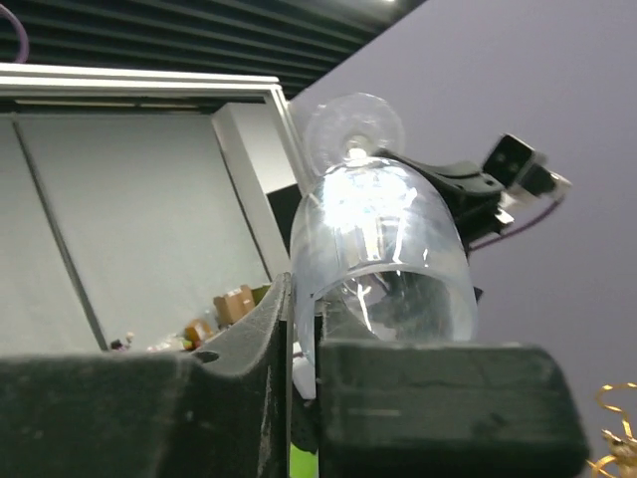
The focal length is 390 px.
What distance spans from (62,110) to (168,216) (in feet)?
2.935

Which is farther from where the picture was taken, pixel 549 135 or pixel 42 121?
pixel 42 121

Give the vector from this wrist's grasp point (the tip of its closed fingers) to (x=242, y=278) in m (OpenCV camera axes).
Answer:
(-0.637, 0.306, 2.853)

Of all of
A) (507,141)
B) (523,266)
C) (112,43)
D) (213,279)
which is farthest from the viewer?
(213,279)

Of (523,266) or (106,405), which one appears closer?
(106,405)

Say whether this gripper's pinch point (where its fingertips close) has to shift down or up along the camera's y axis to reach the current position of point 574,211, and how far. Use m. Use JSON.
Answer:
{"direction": "up", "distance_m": 0.052}

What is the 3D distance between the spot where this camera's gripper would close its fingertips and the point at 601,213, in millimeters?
557

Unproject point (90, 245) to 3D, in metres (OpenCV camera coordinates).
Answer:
(-1.417, 0.056, 2.333)

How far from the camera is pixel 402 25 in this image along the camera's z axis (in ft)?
2.157

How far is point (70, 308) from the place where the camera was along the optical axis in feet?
7.194

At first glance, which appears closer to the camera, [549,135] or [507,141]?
[507,141]

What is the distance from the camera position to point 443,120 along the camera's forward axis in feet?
2.130

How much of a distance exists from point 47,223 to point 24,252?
0.198 metres

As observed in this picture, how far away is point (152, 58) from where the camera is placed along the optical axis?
7.296 ft

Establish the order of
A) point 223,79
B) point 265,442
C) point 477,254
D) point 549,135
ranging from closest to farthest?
1. point 265,442
2. point 549,135
3. point 477,254
4. point 223,79

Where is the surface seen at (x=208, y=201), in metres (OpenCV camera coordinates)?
(-0.887, -0.261, 2.956)

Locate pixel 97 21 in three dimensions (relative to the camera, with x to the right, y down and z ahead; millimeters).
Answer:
(-1099, -1030, 1857)

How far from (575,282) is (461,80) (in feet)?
1.174

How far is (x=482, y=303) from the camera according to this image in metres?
0.682

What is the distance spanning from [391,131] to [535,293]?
0.485 meters

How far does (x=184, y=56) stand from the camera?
231.8 cm

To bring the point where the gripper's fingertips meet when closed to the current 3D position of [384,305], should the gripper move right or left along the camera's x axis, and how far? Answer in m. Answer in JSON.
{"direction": "right", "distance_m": 0.027}

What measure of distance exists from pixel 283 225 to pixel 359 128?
779mm

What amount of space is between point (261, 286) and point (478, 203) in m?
2.869

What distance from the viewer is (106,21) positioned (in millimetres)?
1878

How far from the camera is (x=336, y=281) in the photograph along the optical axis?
5.23 inches

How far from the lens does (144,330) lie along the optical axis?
243.9 cm
